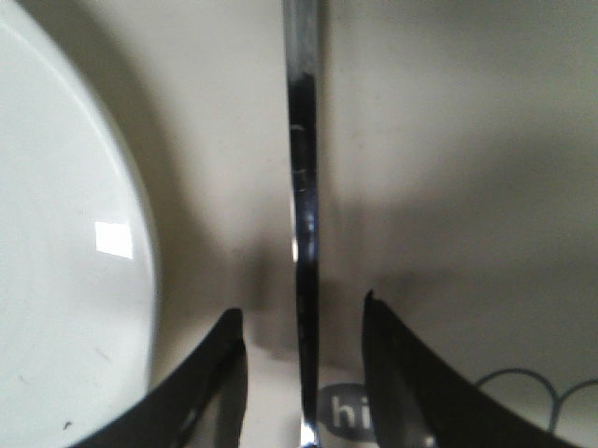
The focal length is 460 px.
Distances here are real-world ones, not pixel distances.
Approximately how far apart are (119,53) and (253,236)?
60 millimetres

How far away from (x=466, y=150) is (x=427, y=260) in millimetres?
30

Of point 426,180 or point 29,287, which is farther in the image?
point 29,287

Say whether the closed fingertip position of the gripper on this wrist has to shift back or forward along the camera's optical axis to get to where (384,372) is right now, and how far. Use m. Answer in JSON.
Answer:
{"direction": "back", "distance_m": 0.026}

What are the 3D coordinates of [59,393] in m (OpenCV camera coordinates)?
(-0.076, 0.058, 0.149)

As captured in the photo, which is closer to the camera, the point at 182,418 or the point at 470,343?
the point at 182,418

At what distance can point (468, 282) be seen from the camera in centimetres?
12.2

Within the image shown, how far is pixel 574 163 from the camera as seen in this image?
0.369 feet

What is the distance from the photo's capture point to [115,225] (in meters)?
0.131

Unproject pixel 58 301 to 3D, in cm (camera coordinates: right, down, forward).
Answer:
(-7.3, 2.7, 14.2)

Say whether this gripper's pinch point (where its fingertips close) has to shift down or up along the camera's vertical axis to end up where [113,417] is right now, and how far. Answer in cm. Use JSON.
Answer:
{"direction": "down", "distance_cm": 3.1}

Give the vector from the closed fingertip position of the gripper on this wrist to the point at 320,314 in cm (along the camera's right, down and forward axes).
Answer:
(0.4, -0.3, 1.4)

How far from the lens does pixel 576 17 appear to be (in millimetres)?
106

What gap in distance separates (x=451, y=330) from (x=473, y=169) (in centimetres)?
4.4

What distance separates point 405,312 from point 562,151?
0.056 meters

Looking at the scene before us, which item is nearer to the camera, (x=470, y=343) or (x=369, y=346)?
(x=369, y=346)

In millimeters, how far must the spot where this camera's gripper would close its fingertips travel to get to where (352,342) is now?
20

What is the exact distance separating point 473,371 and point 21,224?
5.39 inches

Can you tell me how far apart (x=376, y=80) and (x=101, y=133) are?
72 millimetres

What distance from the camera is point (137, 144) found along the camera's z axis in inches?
5.02

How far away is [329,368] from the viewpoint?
5.27 inches

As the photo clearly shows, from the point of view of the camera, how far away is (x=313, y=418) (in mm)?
136

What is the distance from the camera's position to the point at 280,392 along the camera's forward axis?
0.452 feet

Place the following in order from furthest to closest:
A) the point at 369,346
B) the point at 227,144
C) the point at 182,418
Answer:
1. the point at 227,144
2. the point at 369,346
3. the point at 182,418

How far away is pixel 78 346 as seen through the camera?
144 mm

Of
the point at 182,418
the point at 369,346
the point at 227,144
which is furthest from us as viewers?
the point at 227,144

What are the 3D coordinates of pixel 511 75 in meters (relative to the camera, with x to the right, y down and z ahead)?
(0.051, -0.033, 0.111)
